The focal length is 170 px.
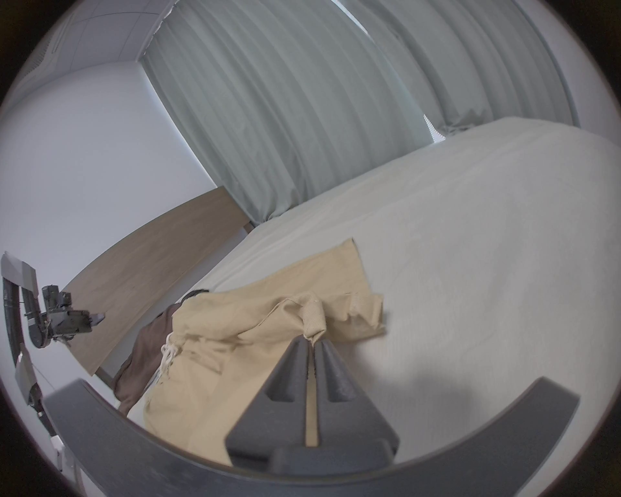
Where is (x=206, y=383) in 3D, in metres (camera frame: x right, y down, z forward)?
(-0.138, 0.178, 0.162)

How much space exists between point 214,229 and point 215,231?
1.6 cm

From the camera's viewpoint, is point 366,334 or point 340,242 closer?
point 366,334

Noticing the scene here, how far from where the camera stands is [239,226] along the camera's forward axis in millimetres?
1289

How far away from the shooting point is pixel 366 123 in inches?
30.60

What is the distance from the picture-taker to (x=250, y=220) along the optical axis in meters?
1.381

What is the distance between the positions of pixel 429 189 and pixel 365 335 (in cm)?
33.4

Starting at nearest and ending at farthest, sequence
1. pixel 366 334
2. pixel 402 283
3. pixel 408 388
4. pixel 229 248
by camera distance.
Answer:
1. pixel 408 388
2. pixel 366 334
3. pixel 402 283
4. pixel 229 248

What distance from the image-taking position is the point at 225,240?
1159mm

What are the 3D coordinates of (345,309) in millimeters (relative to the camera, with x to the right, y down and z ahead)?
(28, 47, 126)

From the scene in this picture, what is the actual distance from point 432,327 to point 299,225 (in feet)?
1.834

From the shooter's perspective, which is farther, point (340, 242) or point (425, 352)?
point (340, 242)

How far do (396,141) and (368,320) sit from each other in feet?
3.394

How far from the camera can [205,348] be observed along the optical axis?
0.671 feet

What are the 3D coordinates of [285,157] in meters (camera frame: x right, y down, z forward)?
(-0.165, -0.612, 1.038)

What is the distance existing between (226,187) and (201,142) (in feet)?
1.472

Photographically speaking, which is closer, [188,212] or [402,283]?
[402,283]

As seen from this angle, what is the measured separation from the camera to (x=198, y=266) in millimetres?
960

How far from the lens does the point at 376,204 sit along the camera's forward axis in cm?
38.8

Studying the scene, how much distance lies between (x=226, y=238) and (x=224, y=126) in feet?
2.796

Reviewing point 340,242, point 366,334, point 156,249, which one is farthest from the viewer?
point 156,249

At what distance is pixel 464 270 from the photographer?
0.125m

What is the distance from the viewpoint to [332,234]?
38.6 cm
